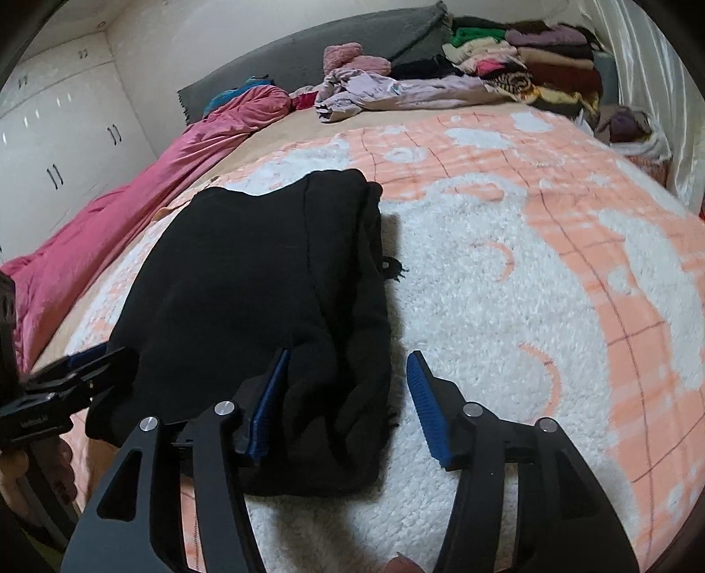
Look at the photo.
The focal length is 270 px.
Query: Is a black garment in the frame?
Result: yes
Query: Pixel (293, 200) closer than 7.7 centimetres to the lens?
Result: no
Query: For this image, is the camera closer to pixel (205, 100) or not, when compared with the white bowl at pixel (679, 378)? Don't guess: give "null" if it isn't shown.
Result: null
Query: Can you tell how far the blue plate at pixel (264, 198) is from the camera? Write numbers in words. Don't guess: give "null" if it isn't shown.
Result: null
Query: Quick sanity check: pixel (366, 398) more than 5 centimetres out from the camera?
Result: yes
